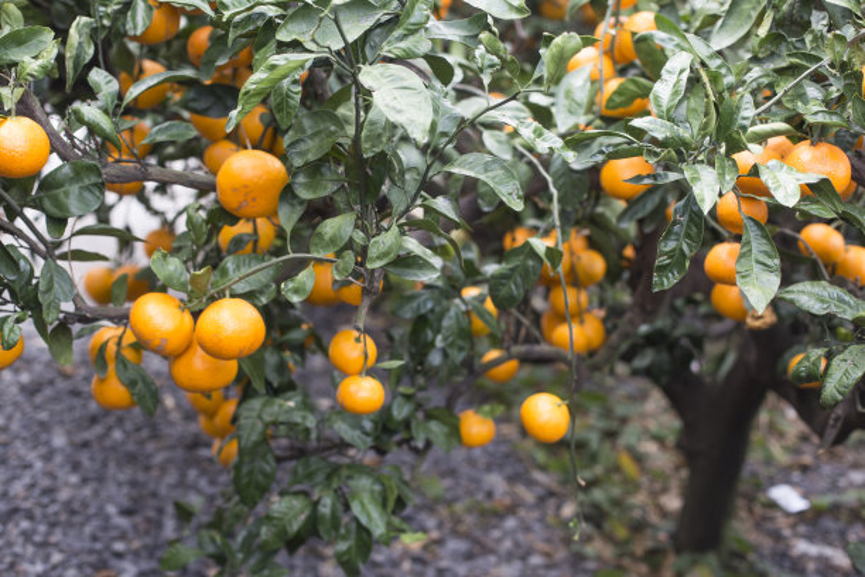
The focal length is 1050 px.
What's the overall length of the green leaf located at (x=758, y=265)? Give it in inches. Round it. 3 inches
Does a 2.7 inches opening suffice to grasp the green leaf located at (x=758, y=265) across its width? yes
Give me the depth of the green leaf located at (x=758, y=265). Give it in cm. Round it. 92 centimetres
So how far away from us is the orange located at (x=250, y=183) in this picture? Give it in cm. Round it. 99 centimetres
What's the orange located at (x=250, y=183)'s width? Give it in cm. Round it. 7 centimetres
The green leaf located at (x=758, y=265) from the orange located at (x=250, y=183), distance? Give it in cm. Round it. 47 centimetres
